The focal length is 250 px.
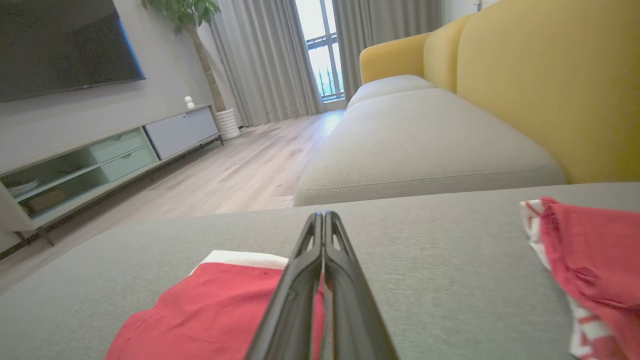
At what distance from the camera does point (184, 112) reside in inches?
95.45

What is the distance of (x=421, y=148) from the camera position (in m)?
0.544

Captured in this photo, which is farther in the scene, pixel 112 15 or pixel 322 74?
pixel 322 74

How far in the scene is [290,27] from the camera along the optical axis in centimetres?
317.2

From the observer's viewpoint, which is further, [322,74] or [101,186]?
[322,74]

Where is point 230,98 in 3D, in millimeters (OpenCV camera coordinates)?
(-1327, -1497, 3625)

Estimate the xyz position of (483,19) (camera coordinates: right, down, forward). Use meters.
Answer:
(0.622, -0.689, 0.908)

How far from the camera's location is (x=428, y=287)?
204 mm

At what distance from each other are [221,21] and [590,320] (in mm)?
4297

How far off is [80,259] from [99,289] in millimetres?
165

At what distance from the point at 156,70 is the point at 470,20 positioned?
2.845 m

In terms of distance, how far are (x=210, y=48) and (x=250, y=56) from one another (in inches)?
20.98

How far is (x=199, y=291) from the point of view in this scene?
198 millimetres

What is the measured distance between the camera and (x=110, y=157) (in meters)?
1.776

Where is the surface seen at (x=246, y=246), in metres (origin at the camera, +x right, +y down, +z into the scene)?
(-0.095, 0.060, 0.318)

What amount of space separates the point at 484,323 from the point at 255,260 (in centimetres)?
18.0

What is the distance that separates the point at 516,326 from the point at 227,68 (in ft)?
13.761

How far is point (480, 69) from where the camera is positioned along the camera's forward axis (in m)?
0.908

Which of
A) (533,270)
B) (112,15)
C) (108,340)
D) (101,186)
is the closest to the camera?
(533,270)

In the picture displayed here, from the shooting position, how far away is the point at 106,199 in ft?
6.757

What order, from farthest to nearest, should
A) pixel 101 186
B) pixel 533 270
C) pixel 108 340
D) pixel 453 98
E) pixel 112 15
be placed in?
pixel 112 15
pixel 101 186
pixel 453 98
pixel 108 340
pixel 533 270

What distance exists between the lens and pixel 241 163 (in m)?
2.108
